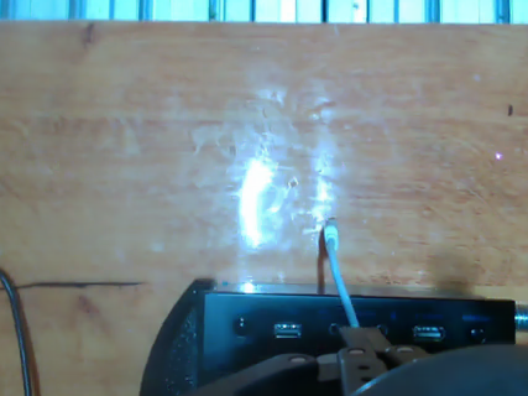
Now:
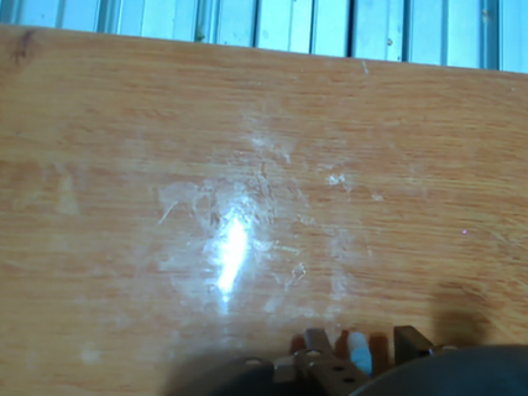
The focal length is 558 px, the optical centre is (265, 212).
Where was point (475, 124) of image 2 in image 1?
[420, 66]
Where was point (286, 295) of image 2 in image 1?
[284, 199]
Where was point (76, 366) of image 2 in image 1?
[147, 254]
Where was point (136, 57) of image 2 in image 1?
[168, 36]
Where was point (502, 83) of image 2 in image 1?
[441, 33]
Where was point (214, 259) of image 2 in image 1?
[234, 178]
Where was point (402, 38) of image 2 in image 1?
[365, 2]
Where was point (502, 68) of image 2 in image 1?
[442, 19]
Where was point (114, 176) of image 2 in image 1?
[160, 124]
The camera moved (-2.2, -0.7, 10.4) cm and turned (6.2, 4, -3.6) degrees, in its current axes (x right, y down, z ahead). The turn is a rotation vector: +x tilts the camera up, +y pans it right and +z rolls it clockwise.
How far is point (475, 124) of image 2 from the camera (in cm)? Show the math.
Same point in image 1: (420, 66)
Lens distortion: small
With the camera's turn undone = (420, 66) rotated by (-6.2, -4, 3.6) degrees = (383, 139)
Shift in x = 383 - 475 = -92 px
Pixels from centre = 383 - 265 = 118 px
Depth = (focal length · move right - pixels from centre · move ahead) / shift = (558 · (-2.2) - 118 · 10.4) / (-92) = (-1227.6 - 1227.2) / (-92) = -2454.8 / (-92) = 26.7 cm
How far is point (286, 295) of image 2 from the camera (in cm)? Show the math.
Same point in image 1: (284, 199)
Lens distortion: small
With the camera's turn undone = (284, 199) rotated by (-6.2, -4, 3.6) degrees = (244, 259)
Shift in x = 244 - 286 = -42 px
Pixels from centre = 244 - 265 = -21 px
Depth = (focal length · move right - pixels from centre · move ahead) / shift = (558 · (-2.2) - (-21) · 10.4) / (-42) = (-1227.6 - (-218.4)) / (-42) = -1009.2 / (-42) = 24.0 cm
